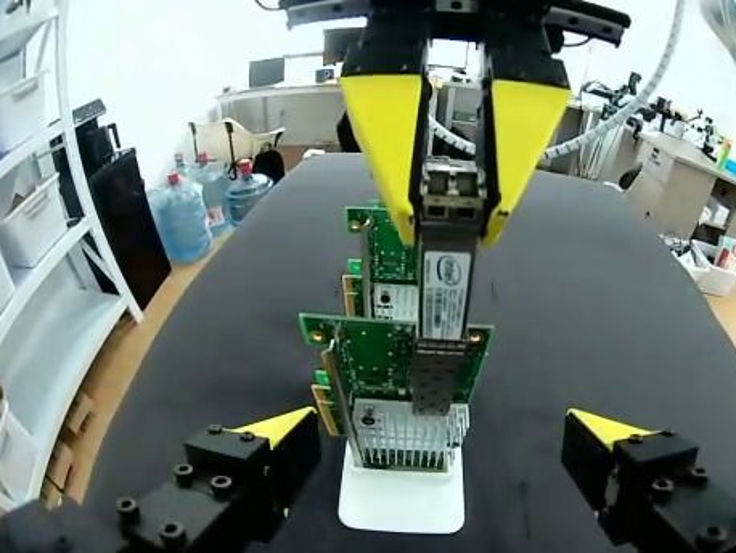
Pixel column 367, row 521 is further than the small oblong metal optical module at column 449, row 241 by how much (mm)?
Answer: 96 mm.
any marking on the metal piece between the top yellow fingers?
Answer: white label with a blue oval logo
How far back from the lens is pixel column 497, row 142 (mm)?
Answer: 71 mm.
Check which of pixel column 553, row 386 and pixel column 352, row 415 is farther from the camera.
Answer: Pixel column 553, row 386.
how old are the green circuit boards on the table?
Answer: Can't tell their age from a photo.
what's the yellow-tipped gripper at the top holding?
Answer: a small oblong metal module
